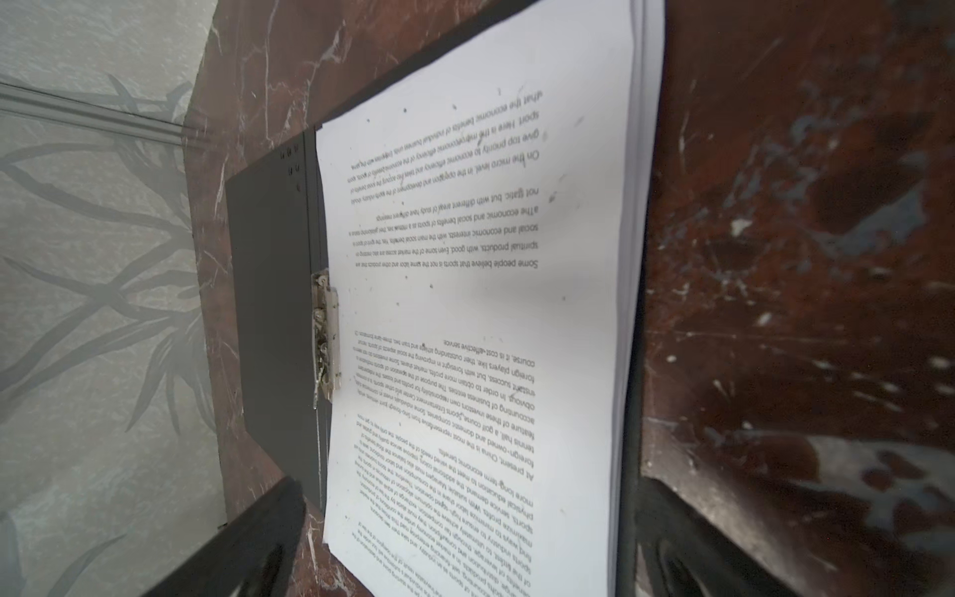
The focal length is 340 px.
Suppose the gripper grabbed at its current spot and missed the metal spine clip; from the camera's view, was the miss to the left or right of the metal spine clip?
Right.
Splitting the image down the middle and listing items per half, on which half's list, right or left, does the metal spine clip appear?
Left.
